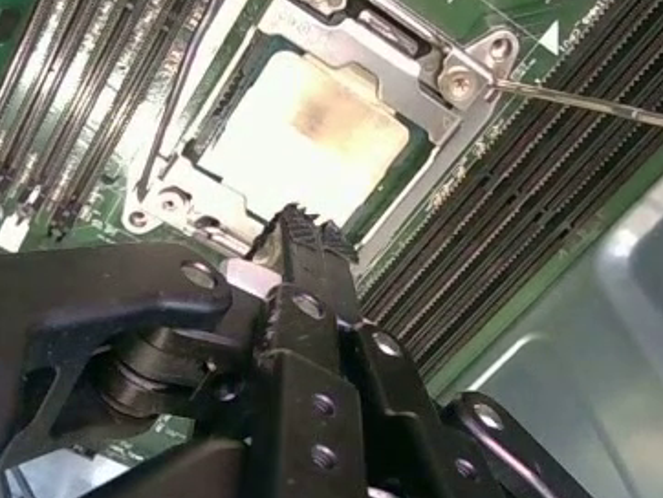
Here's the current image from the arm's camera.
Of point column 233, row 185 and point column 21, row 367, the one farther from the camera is point column 233, row 185.
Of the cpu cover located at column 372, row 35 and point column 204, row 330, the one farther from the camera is the cpu cover located at column 372, row 35.
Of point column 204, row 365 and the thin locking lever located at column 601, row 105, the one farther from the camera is the thin locking lever located at column 601, row 105.
